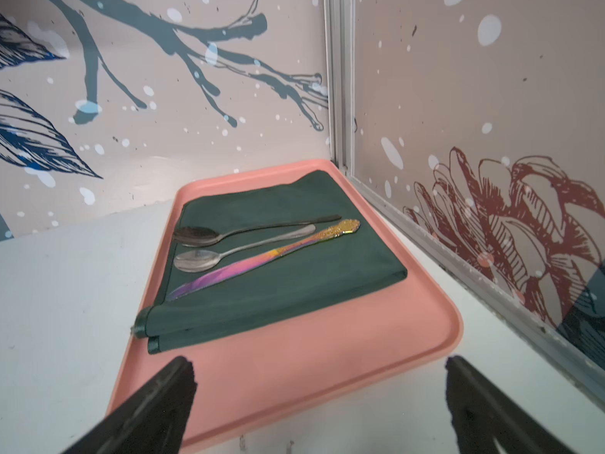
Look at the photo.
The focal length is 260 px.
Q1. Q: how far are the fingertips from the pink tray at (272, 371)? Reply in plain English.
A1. The gap from the gripper tips to the pink tray at (272, 371) is around 4.8 in.

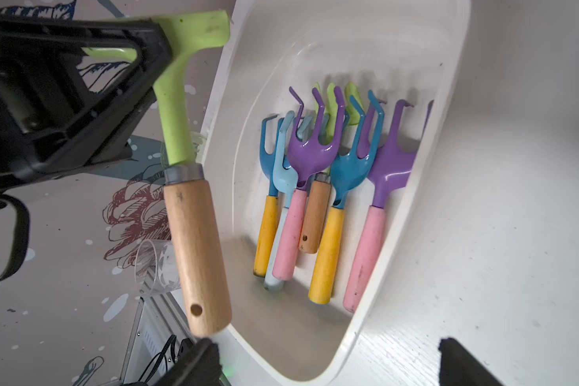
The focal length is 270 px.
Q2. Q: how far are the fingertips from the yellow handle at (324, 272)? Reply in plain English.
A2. The gap from the gripper tips to the yellow handle at (324, 272) is around 7.5 in.

